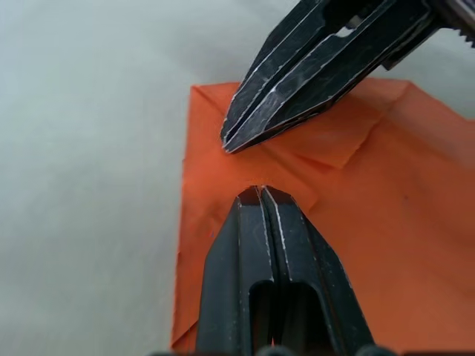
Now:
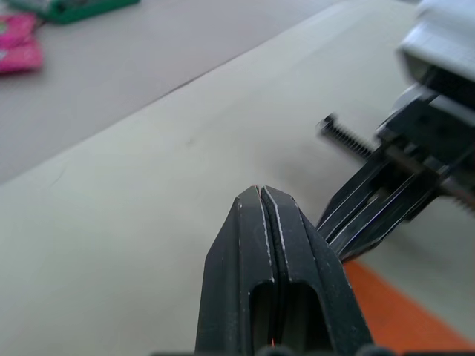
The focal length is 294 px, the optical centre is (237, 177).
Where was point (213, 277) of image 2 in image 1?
on the gripper
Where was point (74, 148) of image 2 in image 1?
out of view
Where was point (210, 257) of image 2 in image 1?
on the gripper
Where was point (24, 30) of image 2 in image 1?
out of view
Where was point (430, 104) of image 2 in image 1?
out of view
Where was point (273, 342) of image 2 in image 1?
on the gripper
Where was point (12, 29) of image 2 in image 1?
out of view
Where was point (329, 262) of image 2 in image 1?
on the gripper
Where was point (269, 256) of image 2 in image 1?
on the gripper
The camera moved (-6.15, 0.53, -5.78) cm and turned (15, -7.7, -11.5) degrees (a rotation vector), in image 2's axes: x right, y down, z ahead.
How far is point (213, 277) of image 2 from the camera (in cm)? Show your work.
In image 1: it moves with the camera, so can't triangulate
Depth ≈ 6.3 cm
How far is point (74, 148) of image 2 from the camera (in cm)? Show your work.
In image 1: out of view, so can't triangulate
Depth ≈ 23.3 cm
